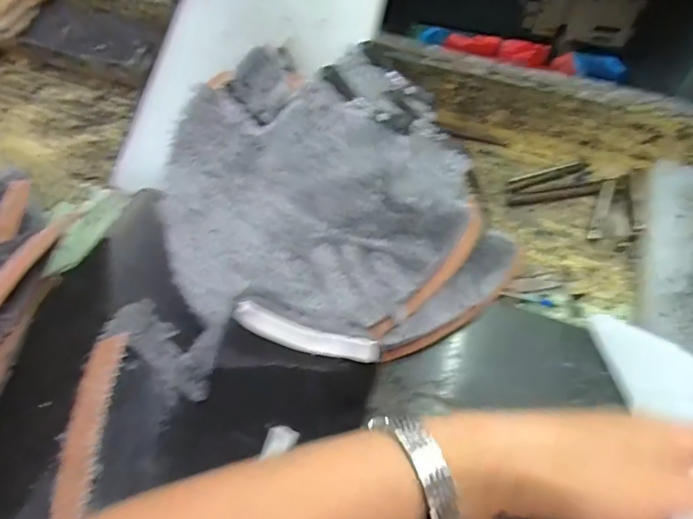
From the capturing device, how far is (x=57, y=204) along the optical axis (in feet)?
1.395

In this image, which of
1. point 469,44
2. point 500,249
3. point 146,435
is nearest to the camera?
point 146,435

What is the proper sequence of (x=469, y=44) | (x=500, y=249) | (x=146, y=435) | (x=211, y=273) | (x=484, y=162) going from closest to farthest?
(x=146, y=435) → (x=211, y=273) → (x=500, y=249) → (x=484, y=162) → (x=469, y=44)

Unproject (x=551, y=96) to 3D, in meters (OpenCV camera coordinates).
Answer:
(0.188, -0.151, 0.462)

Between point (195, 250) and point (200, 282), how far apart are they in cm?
2.3

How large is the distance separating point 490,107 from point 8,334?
44.8cm

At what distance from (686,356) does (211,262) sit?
327mm

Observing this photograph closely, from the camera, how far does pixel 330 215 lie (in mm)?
341

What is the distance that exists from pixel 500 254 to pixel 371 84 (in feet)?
0.588

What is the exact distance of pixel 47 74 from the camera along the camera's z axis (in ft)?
1.806

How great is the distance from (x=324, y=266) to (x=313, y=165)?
8.0 cm

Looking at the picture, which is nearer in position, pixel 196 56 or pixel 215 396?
pixel 215 396

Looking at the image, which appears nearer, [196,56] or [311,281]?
[311,281]

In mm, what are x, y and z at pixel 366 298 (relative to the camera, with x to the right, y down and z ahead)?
(12, 25, 308)

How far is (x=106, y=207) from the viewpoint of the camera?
16.72 inches

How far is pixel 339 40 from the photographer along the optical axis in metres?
0.445

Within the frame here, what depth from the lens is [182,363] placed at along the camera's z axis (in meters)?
0.286

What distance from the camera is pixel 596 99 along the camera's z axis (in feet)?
1.499

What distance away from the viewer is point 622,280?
0.417 meters

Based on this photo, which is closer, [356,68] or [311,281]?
[311,281]

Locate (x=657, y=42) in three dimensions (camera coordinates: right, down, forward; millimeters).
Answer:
(686, -483, 1129)

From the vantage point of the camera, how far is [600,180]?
1.575 ft

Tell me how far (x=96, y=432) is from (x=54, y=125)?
36.3cm
